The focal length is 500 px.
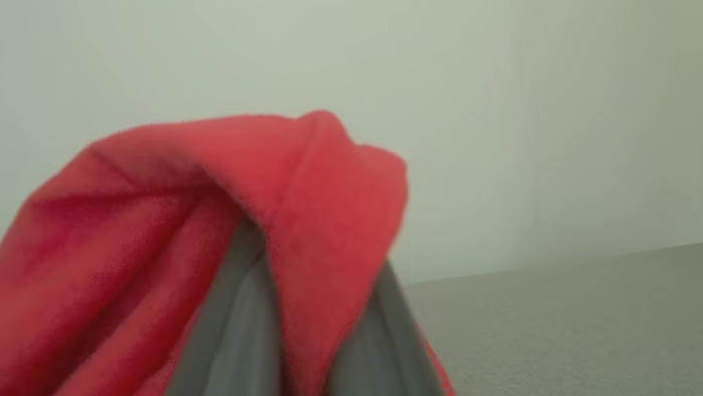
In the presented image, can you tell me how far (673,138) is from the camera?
1264 millimetres

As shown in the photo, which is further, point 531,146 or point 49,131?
point 531,146

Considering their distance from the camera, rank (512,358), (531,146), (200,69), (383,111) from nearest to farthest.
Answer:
(512,358) → (200,69) → (383,111) → (531,146)

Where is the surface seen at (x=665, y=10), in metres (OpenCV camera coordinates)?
(0.698, -0.421, 1.166)

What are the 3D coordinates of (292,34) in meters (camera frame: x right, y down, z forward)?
(-0.100, -0.278, 0.827)

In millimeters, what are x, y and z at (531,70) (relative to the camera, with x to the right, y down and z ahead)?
(365, -263, 1059)

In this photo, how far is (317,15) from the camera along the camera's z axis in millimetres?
836

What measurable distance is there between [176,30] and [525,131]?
2.420ft

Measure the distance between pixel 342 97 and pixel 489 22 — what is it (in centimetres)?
33.8

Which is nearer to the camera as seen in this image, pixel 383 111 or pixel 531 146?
pixel 383 111

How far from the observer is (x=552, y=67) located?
42.49 inches

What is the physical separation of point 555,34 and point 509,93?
159mm

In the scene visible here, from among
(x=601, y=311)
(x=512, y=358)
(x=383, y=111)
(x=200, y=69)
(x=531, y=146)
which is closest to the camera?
(x=512, y=358)

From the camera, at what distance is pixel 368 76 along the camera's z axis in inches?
35.70

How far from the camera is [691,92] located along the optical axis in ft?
4.082

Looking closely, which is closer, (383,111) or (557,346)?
(557,346)

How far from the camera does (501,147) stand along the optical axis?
1079 mm

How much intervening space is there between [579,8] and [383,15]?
0.458m

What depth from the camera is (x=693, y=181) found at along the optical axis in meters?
1.235

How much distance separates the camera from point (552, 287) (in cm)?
67.7

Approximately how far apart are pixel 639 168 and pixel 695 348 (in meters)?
0.844

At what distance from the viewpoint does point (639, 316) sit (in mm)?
610

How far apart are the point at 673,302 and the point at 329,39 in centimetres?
60.4
